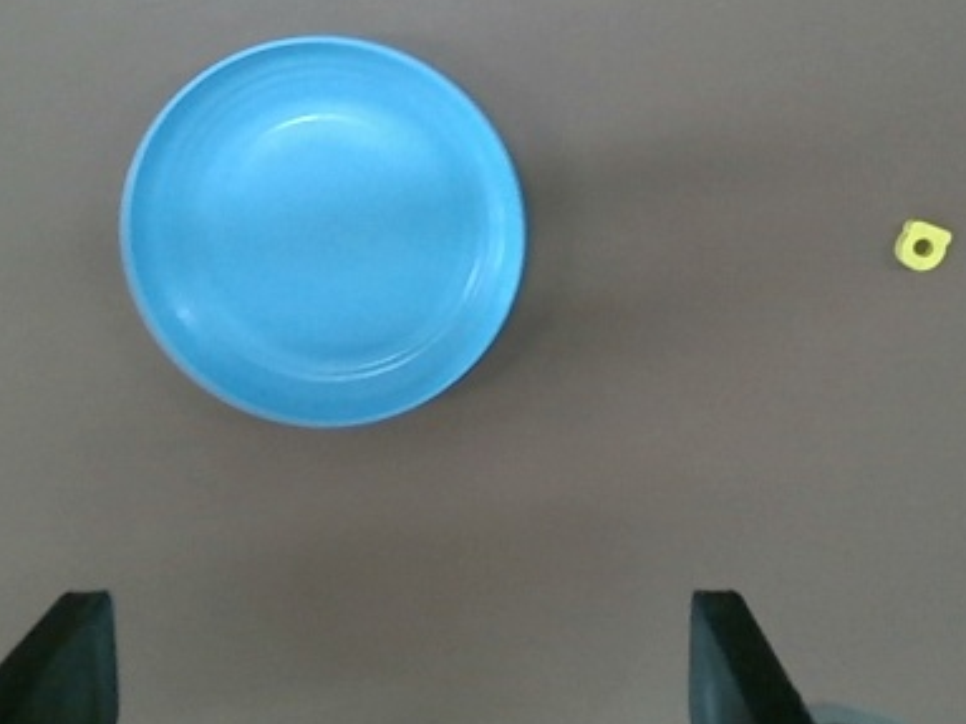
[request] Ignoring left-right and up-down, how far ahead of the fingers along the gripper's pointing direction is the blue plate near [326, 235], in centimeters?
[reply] 34.0 centimeters
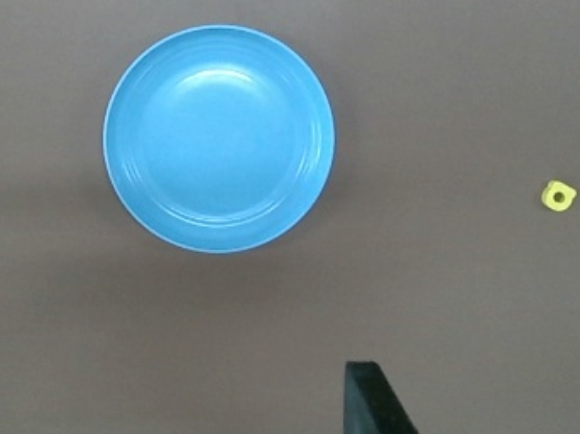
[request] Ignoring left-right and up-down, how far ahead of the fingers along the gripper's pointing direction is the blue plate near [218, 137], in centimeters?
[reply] 41.6 centimeters
